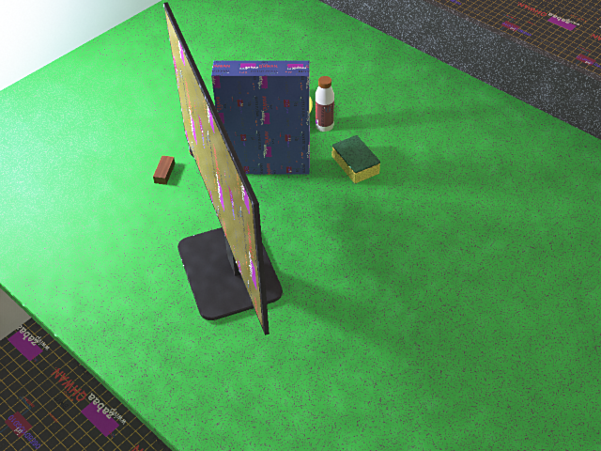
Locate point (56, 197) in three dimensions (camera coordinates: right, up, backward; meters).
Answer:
(-0.542, 0.062, -1.742)

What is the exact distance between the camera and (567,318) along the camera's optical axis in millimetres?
1512

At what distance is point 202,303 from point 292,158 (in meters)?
0.41

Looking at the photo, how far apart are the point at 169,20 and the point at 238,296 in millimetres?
538

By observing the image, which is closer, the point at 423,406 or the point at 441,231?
the point at 423,406

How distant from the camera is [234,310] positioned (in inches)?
59.92

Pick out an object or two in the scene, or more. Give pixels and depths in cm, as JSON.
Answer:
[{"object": "bottle", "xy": [324, 104], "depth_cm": 181.1}, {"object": "sponge", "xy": [356, 159], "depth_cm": 175.4}]

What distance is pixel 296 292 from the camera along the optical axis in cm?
156.1

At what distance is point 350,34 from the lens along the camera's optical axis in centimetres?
213.1

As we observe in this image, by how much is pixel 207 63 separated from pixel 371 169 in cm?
58.8

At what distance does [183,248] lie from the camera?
1627 millimetres

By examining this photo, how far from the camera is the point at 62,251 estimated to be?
164.0cm

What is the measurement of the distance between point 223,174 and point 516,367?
647 millimetres

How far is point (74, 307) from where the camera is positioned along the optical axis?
1544 millimetres

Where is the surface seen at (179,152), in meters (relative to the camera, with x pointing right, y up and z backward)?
(-0.282, 0.170, -1.832)

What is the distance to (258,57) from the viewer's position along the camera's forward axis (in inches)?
81.40

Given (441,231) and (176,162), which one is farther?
(176,162)
